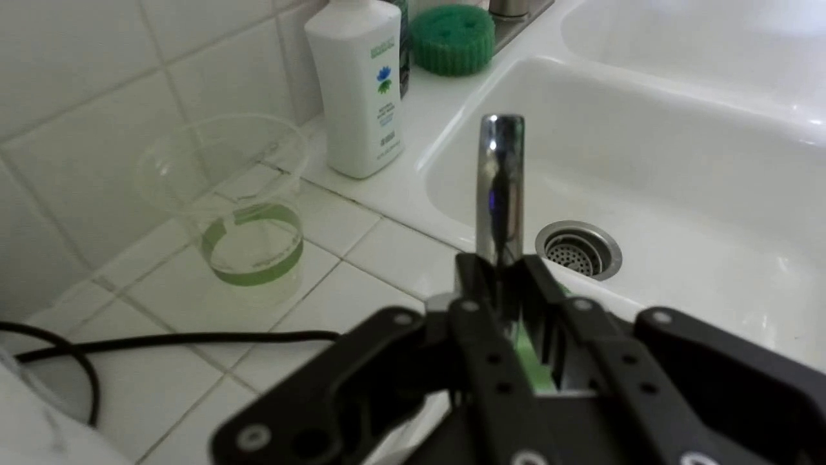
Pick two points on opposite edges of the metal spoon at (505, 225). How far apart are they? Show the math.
True span ≈ 1.6 cm
Endpoints: (476, 225), (522, 226)
Apparent span = √((522 - 476)² + (226 - 225)²) = 46 px
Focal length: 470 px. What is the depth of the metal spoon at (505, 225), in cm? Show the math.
Depth = focal length × true span / apparent span = 470 × 1.6 / 46 = 16.3 cm
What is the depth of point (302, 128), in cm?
47.9
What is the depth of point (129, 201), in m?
0.351
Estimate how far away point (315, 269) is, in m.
0.358
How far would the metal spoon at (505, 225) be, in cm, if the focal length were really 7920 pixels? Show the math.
Depth = focal length × true span / apparent span = 7920 × 1.6 / 46 = 275.5 cm
